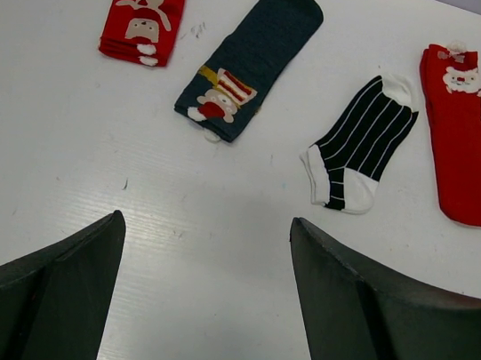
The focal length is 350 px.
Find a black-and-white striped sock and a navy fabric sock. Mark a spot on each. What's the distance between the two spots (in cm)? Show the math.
Black-and-white striped sock: at (345, 163), depth ≈ 40.6 cm
Navy fabric sock: at (225, 95), depth ≈ 40.4 cm
Offset in the image plane ≈ 16.1 cm
Depth offset = 40.6 - 40.4 = 0.2 cm
Straight-line distance = sqrt(offset in the image plane^2 + depth offset^2) = sqrt(16.1^2 + 0.2^2) = 16.1 cm
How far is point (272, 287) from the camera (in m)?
0.366
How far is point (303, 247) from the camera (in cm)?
12.8
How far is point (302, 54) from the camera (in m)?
0.448
